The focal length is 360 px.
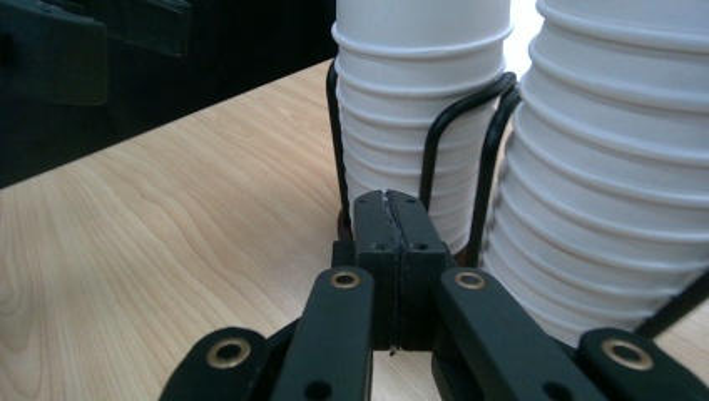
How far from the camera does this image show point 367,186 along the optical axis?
0.695ft

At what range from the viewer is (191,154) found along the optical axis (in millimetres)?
381

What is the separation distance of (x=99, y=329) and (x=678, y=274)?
29.9 centimetres

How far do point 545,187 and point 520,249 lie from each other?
0.106 feet

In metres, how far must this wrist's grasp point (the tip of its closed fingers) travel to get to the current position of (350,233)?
0.15

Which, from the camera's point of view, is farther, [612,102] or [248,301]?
[248,301]

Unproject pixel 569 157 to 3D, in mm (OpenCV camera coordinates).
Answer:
(70, -14, 118)

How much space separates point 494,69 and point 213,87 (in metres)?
1.19

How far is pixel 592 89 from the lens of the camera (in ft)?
0.34

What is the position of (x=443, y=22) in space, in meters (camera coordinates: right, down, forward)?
(0.037, -0.072, 0.147)

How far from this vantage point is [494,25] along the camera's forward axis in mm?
156

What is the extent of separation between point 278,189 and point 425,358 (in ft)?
0.63

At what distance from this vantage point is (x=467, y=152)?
7.26 inches

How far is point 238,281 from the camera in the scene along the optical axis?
25.3cm

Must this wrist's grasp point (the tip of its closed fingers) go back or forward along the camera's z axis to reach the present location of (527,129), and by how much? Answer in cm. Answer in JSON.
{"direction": "forward", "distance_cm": 2.1}

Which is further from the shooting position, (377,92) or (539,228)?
(377,92)

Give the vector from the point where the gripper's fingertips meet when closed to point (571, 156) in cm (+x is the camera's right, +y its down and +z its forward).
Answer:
(6.2, -2.1, 0.5)

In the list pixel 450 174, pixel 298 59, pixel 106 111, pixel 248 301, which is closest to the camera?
pixel 450 174

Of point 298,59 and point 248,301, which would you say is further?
point 298,59

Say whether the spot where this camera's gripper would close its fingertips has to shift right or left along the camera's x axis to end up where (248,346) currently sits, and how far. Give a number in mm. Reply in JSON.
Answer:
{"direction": "left", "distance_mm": 26}

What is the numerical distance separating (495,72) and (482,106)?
1.7cm

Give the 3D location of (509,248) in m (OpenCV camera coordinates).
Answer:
(0.069, 0.021, 0.160)

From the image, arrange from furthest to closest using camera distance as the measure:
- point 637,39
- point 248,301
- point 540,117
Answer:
point 248,301 → point 540,117 → point 637,39

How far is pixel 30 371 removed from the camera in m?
0.21

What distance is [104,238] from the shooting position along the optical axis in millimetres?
294

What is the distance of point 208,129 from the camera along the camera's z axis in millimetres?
419
